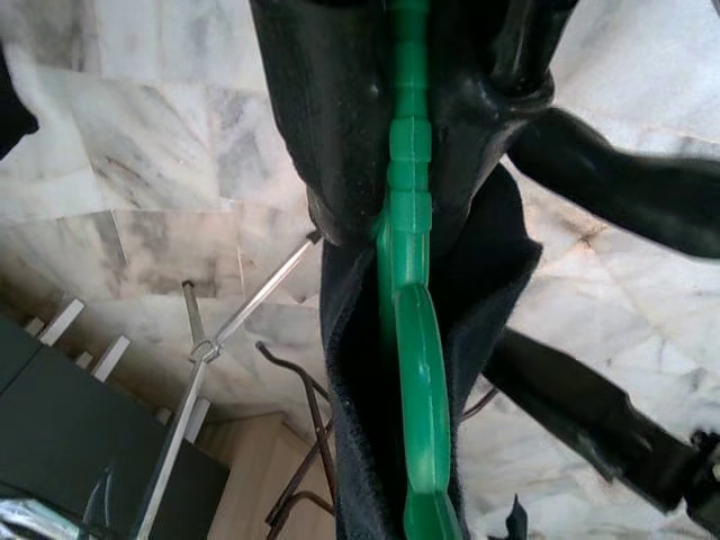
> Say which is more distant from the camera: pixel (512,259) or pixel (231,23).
pixel (231,23)
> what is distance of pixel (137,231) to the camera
44.2 in
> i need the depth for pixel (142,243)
45.3 in
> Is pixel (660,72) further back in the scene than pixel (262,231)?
no
